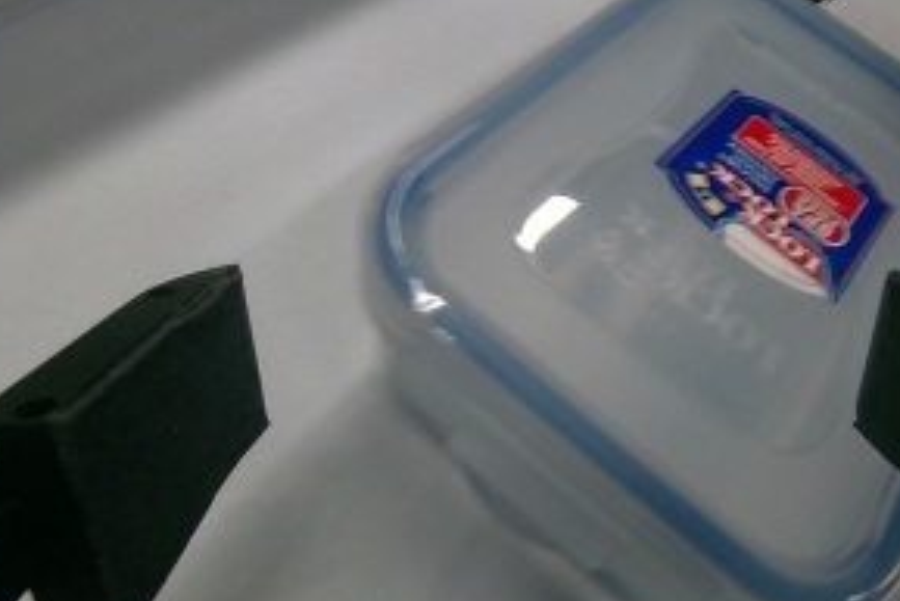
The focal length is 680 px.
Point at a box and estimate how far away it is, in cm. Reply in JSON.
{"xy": [664, 328], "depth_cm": 10.1}
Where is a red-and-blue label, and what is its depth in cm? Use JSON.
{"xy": [780, 194], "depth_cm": 11.8}
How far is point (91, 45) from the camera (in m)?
0.163
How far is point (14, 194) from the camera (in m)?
0.139
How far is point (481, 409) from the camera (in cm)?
9.8
